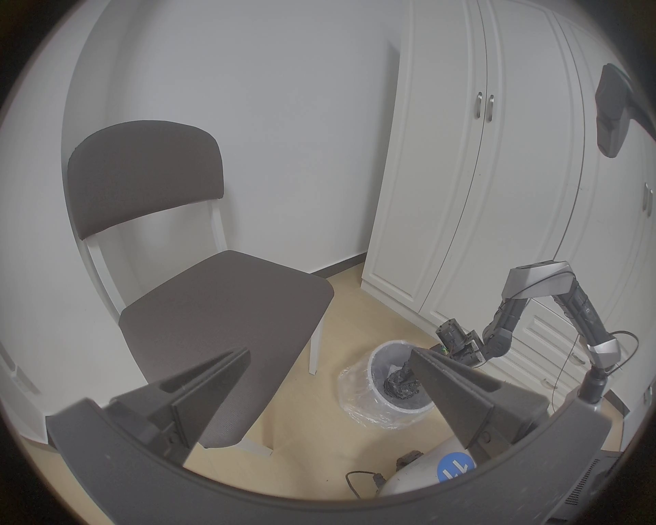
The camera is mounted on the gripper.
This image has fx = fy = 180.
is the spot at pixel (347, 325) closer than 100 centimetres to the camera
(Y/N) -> Y
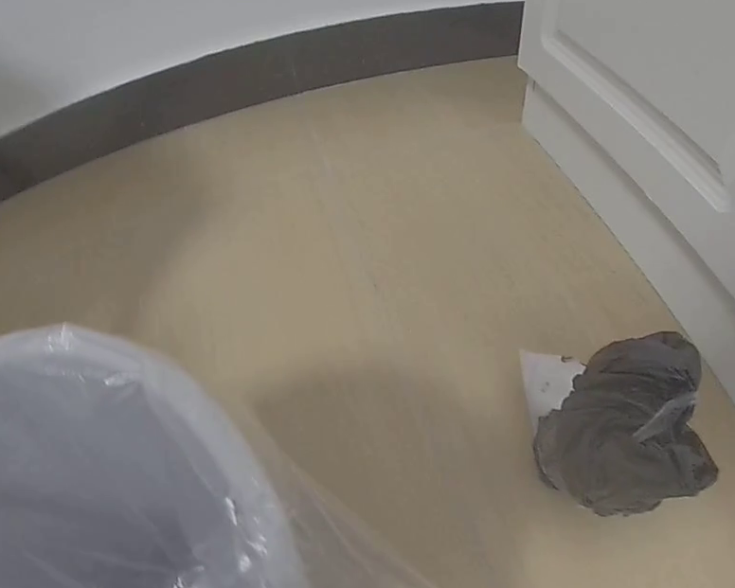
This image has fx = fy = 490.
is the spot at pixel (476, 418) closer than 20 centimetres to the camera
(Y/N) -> N
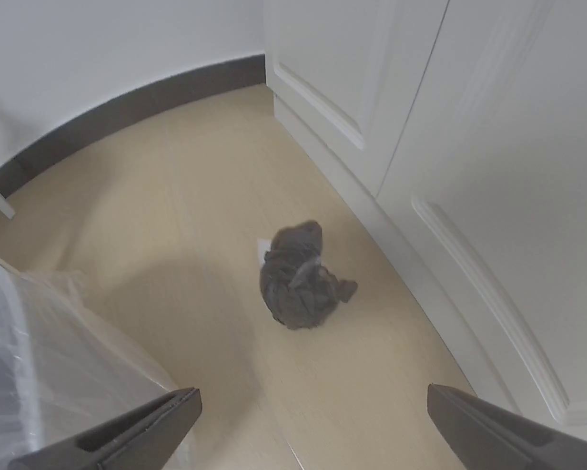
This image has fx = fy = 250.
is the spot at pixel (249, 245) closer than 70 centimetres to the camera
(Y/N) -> Y
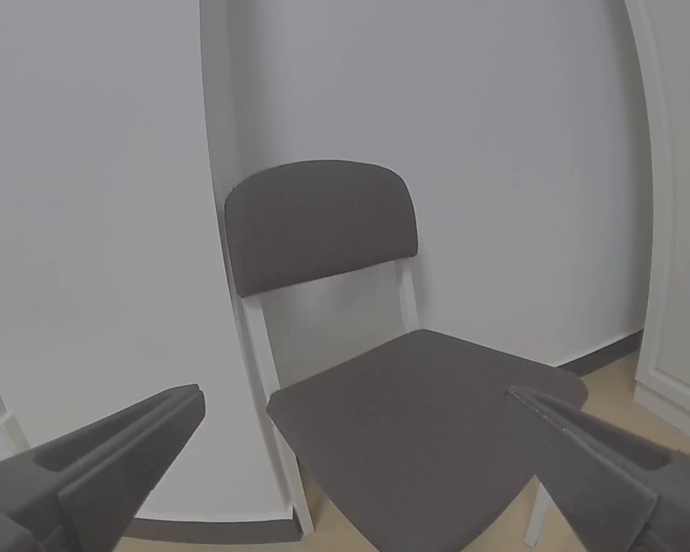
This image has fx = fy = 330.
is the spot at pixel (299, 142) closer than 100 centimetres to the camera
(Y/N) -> Y
